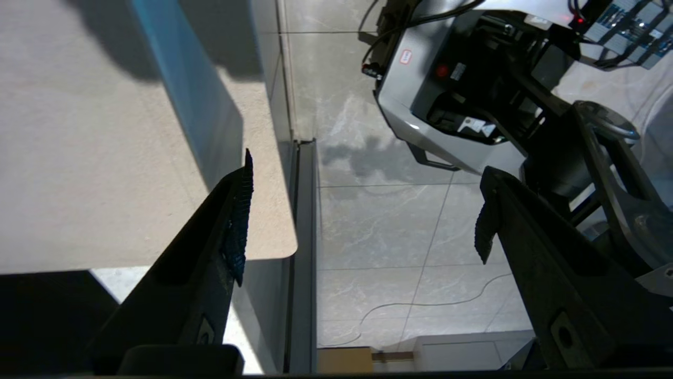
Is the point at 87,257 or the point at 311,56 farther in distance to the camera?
the point at 311,56

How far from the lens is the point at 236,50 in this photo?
15.3 centimetres

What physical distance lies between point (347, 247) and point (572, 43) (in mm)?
1218

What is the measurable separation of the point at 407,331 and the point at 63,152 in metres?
2.500

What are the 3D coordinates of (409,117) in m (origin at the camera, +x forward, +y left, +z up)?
(0.888, -0.189, 0.192)

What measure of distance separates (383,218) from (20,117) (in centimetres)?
143.4

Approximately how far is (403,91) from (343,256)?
1.092 meters

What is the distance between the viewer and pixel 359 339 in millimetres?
2471

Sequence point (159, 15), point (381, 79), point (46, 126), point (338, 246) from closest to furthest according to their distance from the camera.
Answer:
1. point (159, 15)
2. point (46, 126)
3. point (381, 79)
4. point (338, 246)

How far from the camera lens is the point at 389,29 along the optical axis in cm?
84.0

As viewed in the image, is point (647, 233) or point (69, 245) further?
point (647, 233)

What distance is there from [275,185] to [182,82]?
3.13 inches

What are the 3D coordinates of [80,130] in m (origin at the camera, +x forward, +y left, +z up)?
(0.176, 0.135, 0.031)

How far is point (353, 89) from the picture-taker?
3.660 ft

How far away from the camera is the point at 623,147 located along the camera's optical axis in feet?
1.789

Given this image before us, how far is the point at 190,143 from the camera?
0.185 metres

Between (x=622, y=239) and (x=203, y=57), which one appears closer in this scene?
(x=203, y=57)

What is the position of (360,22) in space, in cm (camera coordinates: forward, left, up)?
(97.3, -6.8, 48.3)

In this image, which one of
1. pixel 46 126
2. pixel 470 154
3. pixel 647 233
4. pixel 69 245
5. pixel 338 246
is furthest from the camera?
pixel 338 246

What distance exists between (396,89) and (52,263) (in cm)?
74.6

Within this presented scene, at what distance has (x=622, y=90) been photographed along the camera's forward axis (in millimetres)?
1104

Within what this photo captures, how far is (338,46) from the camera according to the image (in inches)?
40.20

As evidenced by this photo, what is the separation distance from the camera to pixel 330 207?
149.9 centimetres
